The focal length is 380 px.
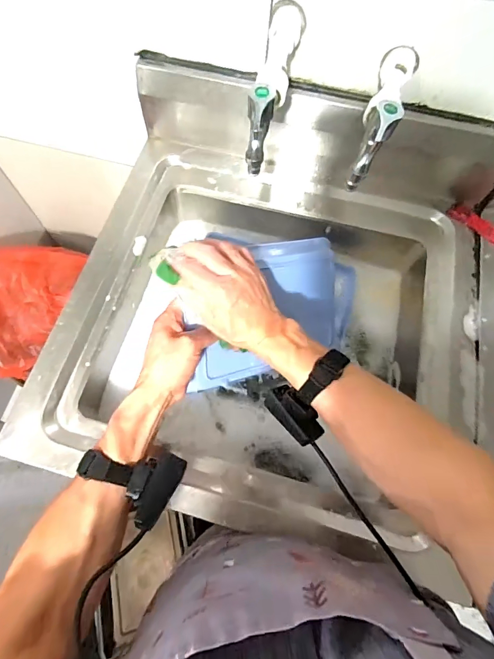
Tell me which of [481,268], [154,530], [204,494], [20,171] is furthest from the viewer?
[154,530]

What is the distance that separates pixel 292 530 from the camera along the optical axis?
0.47 meters

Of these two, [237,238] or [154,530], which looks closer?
[237,238]

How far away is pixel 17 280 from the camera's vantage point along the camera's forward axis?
0.83 m

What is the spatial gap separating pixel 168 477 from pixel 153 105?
60.3cm

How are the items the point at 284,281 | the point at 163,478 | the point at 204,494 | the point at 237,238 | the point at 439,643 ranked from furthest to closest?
the point at 237,238 → the point at 284,281 → the point at 204,494 → the point at 163,478 → the point at 439,643

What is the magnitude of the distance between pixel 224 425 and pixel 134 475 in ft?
0.81

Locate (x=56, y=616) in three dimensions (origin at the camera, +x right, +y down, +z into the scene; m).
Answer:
(-0.155, 0.229, 0.311)

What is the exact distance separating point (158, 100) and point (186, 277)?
40.3cm

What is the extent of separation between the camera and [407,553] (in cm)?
48.4

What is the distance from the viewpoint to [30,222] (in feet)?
3.79

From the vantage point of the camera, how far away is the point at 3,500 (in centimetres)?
144.1

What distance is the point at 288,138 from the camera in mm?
629

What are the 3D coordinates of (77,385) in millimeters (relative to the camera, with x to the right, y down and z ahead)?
(-238, 76, 519)

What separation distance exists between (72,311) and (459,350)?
0.57 m

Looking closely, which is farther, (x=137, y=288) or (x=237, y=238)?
(x=237, y=238)

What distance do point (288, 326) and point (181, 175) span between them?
398 millimetres

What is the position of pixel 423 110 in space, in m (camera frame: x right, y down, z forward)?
(0.262, -0.328, 0.553)

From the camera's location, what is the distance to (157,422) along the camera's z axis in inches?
16.63

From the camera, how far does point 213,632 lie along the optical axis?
24.7cm

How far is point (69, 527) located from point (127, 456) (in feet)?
0.25

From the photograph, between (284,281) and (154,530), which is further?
(154,530)

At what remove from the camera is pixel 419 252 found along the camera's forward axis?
0.65 metres
